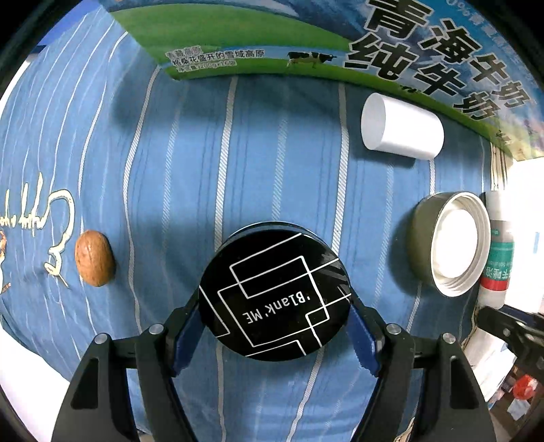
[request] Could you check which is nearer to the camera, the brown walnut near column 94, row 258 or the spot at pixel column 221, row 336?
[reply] The spot at pixel column 221, row 336.
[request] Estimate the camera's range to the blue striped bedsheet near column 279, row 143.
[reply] 12.4 centimetres.
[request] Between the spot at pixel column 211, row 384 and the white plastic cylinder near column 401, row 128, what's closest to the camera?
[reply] The white plastic cylinder near column 401, row 128.
